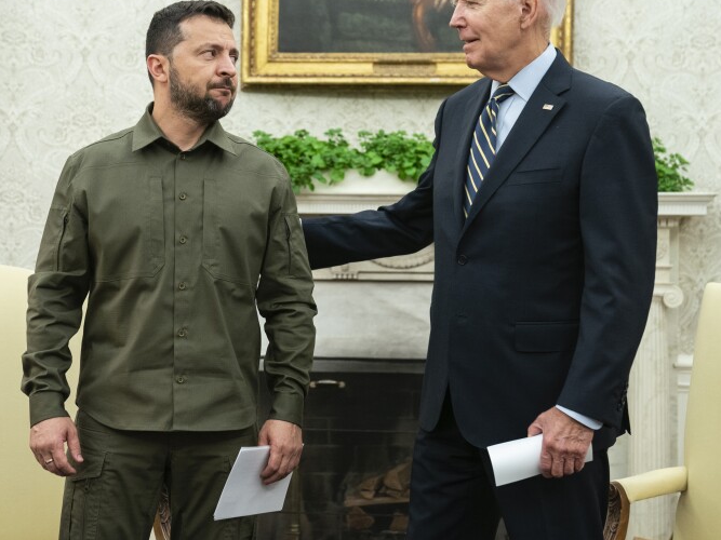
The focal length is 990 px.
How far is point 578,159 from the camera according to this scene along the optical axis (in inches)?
74.4

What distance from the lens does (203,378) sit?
189 cm

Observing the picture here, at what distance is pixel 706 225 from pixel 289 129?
170 centimetres

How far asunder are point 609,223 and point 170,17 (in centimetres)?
96

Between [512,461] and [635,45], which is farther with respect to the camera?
[635,45]

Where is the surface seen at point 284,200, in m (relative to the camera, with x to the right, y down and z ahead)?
(-0.16, -0.14, 2.04)

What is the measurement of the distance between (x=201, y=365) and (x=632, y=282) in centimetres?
82

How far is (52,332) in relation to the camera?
1912mm

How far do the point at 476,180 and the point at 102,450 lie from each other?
90 centimetres

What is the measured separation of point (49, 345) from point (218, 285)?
347 millimetres

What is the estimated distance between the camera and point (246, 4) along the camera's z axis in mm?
3880

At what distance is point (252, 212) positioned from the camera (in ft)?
6.45

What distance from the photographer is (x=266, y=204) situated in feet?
6.54

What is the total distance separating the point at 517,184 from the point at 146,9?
2.47 metres

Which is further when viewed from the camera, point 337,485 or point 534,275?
point 337,485

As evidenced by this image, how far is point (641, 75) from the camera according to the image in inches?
156

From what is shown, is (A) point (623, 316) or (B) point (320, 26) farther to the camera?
(B) point (320, 26)

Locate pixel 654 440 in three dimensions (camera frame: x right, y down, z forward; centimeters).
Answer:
(112, 65, 380)

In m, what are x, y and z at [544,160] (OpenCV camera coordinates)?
(0.35, -0.21, 1.92)

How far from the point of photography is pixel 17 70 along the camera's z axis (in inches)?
152

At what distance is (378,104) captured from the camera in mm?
3984
